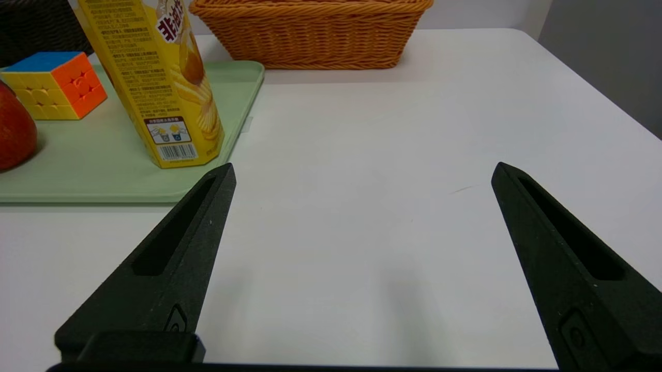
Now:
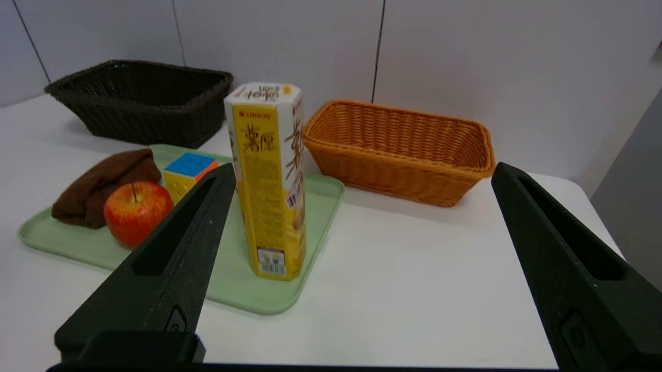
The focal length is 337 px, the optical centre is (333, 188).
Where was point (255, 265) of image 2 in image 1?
[154, 153]
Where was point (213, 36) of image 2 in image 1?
out of view
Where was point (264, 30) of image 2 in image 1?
out of view
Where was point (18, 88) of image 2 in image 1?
out of view
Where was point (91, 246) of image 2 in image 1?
out of view
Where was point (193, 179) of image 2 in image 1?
[49, 74]
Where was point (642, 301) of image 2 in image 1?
on the gripper
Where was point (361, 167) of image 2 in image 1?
[277, 34]
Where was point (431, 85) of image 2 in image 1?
out of view
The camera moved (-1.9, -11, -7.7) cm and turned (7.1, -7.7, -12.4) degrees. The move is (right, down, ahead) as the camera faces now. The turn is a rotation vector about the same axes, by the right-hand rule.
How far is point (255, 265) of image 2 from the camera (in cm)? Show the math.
In image 1: (154, 153)
Lens distortion: small
With the camera's turn undone = (154, 153) rotated by (-7.1, 7.7, 12.4) degrees = (216, 165)
Shift in y = 165 − 265 = -100 px
Pixels from centre = 165 − 188 = -23 px
Depth = (focal length × move down − pixels from centre × move ahead) ÷ shift = (337 × (-11) − (-23) × (-7.7)) ÷ (-100) = (-3707 − 177.1) ÷ (-100) = -3884.1 ÷ (-100) = 38.8 cm
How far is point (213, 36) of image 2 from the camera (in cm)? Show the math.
In image 1: out of view, so can't triangulate
Estimated depth ≈ 64.5 cm
